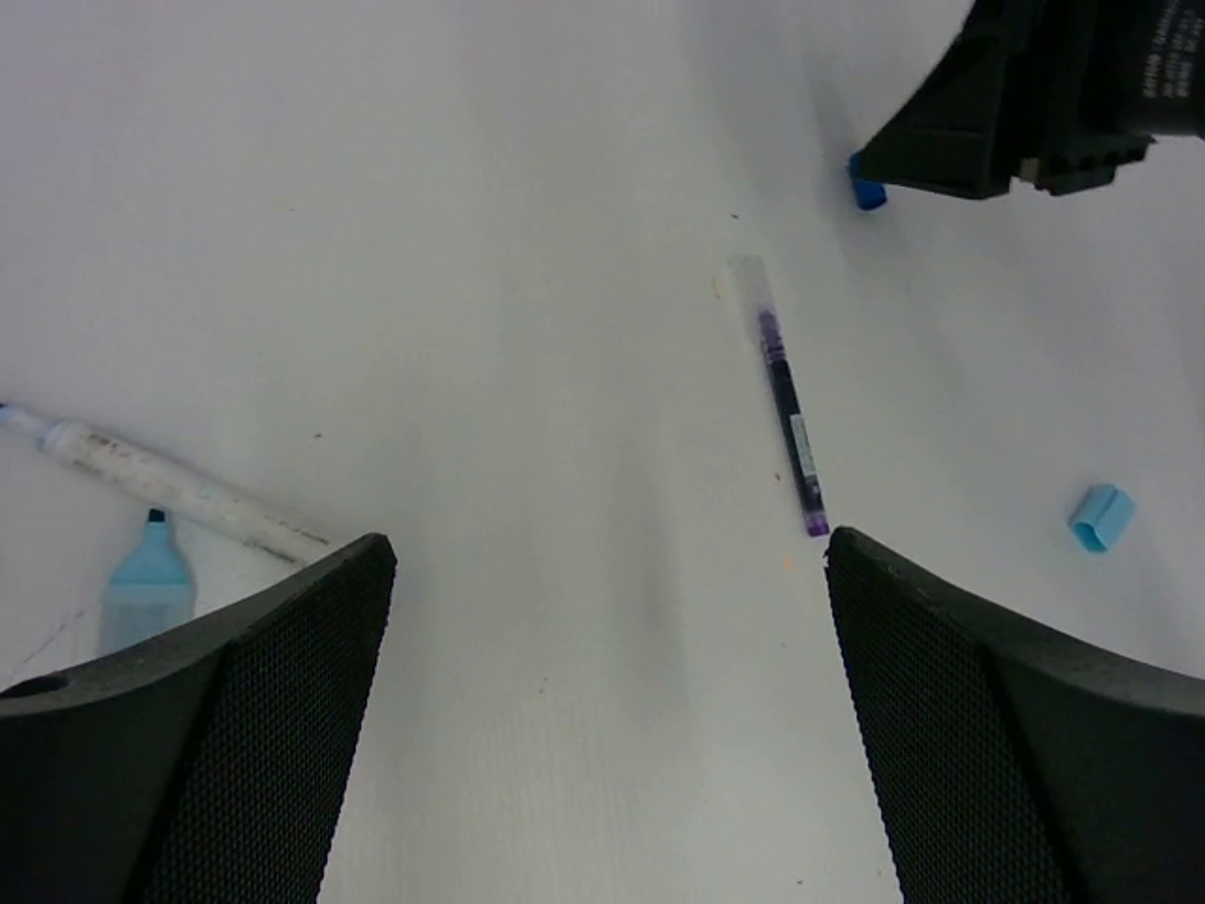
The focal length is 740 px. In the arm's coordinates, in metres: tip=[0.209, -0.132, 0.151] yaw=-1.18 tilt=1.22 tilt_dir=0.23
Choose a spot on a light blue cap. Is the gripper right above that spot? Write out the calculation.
Light blue cap: at (1102, 516)
Spot straight below the gripper: (454, 613)
Offset right in the picture ~ 0.356 m
Offset up in the picture ~ 0.062 m
Picture right, in the arm's axes = (cos(yaw), sin(yaw)) = (cos(-1.18), sin(-1.18)) = (0.381, -0.925)
Picture up, in the arm's axes = (-sin(yaw), cos(yaw)) = (0.925, 0.381)
Move = offset right * picture right + offset up * picture up = 0.356 * (0.381, -0.925) + 0.062 * (0.925, 0.381) = (0.193, -0.306) m
Goal = tip + move = (0.209, -0.132) + (0.193, -0.306) = (0.402, -0.438) m
Length of the move = sqrt(0.193**2 + (-0.306)**2) = 0.362 m
Lined up (within 0.02 m)? 0.362 >= 0.02, so no
